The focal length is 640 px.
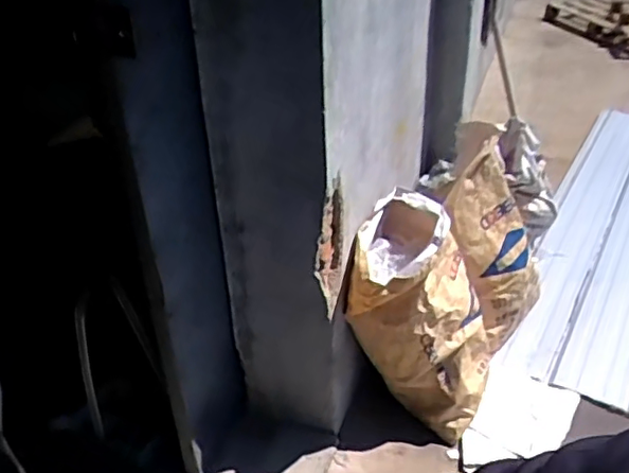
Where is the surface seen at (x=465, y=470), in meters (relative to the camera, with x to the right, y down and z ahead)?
(0.398, 0.615, 1.694)

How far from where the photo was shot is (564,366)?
6.611 ft

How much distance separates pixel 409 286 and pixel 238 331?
445mm

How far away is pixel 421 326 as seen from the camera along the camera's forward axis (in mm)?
1589

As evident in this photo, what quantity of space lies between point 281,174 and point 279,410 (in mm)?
686

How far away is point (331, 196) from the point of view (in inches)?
54.70

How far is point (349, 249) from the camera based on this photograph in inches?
60.85

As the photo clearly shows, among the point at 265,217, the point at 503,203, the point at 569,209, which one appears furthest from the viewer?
the point at 569,209

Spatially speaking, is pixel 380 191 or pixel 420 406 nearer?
pixel 420 406

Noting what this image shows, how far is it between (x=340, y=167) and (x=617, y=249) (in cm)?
155.0

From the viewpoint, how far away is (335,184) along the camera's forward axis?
1.393 m

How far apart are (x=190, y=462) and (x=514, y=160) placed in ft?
5.402

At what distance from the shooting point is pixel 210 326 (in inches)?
61.71

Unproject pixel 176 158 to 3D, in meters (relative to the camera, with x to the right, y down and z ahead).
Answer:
(-0.281, -0.158, 1.306)

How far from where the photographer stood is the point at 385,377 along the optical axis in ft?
5.656

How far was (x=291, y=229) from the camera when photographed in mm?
1517

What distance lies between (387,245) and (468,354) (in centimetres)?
36.5

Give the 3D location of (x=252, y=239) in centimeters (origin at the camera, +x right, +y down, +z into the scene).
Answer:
(-14.7, 0.6, 152.5)

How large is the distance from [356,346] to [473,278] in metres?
0.417

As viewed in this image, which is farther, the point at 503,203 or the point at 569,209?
the point at 569,209

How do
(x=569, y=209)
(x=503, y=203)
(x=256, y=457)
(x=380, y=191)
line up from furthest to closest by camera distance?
(x=569, y=209) > (x=380, y=191) > (x=503, y=203) > (x=256, y=457)

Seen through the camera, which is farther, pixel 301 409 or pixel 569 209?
pixel 569 209

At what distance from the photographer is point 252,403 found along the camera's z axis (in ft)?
5.578
